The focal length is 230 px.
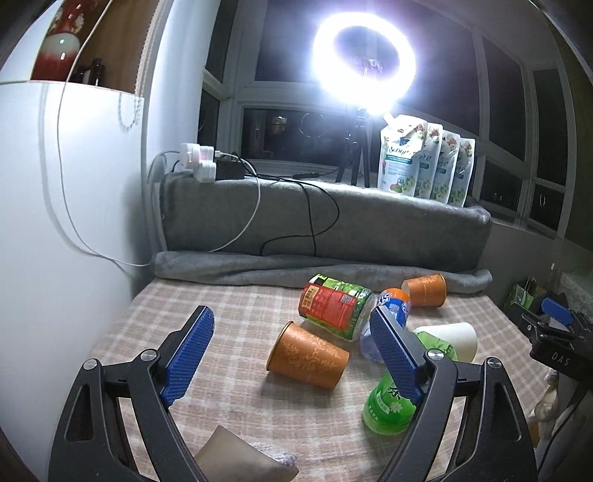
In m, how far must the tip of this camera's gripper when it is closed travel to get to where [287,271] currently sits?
0.322

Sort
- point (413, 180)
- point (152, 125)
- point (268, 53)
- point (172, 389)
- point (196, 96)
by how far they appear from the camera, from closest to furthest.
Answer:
point (172, 389) → point (152, 125) → point (413, 180) → point (196, 96) → point (268, 53)

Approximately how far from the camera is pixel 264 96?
97.6 centimetres

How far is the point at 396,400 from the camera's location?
16.8cm

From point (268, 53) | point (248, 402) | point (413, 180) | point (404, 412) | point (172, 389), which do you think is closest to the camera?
point (172, 389)

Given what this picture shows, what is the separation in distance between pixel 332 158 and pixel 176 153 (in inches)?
33.57

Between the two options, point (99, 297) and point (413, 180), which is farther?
point (413, 180)

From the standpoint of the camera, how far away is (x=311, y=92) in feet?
3.188

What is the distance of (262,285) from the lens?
17.90 inches

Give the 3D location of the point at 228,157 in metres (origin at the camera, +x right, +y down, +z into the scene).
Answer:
(-0.140, -0.198, 0.464)

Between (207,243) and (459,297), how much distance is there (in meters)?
0.612

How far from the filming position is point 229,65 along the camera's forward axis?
2.828 ft

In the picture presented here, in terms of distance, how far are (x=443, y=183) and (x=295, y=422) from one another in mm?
668

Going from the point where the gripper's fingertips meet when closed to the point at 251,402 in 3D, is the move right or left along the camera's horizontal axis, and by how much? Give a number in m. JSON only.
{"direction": "left", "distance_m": 0.047}

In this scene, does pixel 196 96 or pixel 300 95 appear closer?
pixel 196 96

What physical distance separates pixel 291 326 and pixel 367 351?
120 millimetres

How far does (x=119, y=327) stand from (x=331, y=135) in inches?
47.58

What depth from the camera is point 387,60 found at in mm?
413

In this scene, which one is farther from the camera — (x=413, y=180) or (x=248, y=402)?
(x=413, y=180)

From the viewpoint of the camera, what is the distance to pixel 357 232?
1.517 feet

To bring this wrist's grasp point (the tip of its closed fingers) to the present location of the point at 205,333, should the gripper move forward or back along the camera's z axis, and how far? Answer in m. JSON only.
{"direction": "back", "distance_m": 0.028}

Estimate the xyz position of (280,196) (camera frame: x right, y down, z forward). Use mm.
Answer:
(-23, -98, 436)

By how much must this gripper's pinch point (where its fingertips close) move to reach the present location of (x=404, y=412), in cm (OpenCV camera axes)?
(10.8, 12.5, 2.7)

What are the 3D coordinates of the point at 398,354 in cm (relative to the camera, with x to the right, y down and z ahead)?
(4.3, 4.3, 7.8)

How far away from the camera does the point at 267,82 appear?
0.943 metres

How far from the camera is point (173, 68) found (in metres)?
0.391

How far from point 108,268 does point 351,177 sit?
1.876 ft
